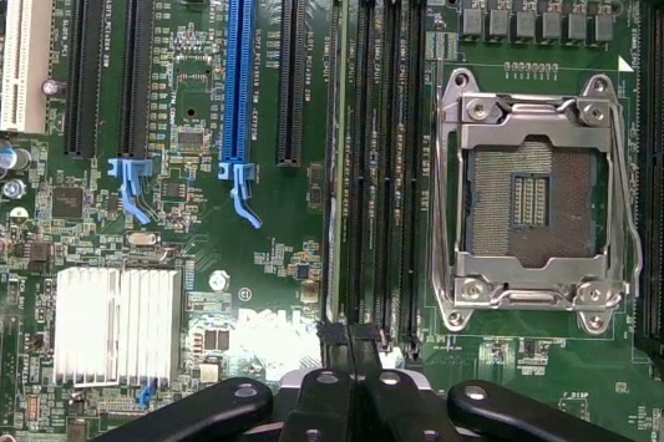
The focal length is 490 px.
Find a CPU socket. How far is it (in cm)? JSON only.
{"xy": [533, 228], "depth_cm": 19.2}
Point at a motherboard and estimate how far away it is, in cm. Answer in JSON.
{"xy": [284, 94], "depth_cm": 19.1}
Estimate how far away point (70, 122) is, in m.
0.19
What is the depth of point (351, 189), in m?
0.19
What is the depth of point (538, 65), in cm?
19.7
